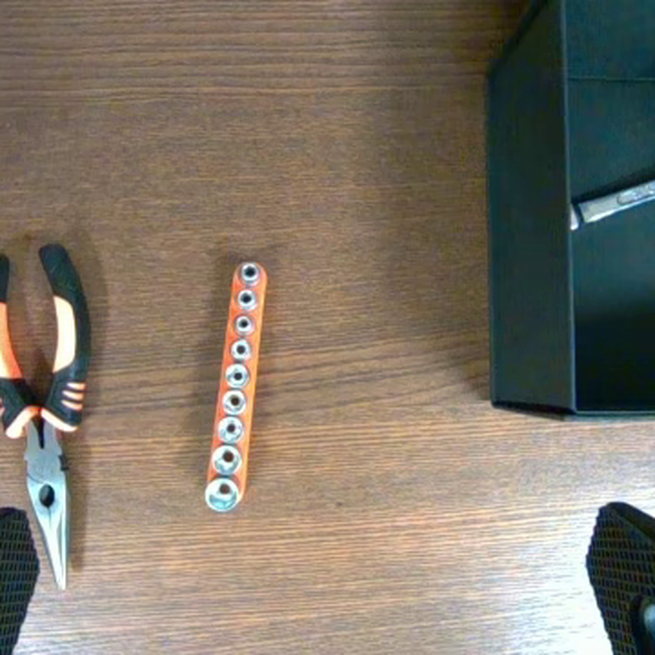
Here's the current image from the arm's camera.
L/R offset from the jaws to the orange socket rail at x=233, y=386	left 3.9 centimetres
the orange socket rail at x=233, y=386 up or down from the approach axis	down
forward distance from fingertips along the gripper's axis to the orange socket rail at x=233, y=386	17.1 centimetres
